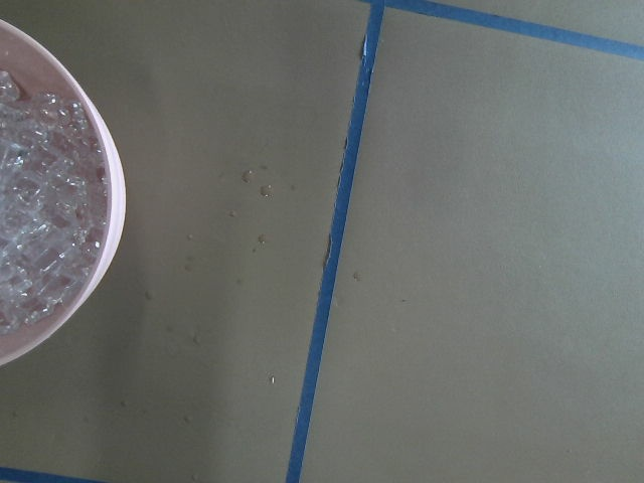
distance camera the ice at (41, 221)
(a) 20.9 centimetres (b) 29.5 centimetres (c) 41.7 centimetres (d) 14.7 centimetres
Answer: b
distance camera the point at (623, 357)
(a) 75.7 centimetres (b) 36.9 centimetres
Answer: b
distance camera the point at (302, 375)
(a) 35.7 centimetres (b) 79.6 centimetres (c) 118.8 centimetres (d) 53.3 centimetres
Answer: a
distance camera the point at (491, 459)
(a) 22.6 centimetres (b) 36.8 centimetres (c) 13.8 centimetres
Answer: b
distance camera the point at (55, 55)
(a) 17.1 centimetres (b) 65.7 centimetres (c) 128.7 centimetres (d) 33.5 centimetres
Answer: d
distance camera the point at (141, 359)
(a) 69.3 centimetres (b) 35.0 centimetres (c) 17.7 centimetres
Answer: b
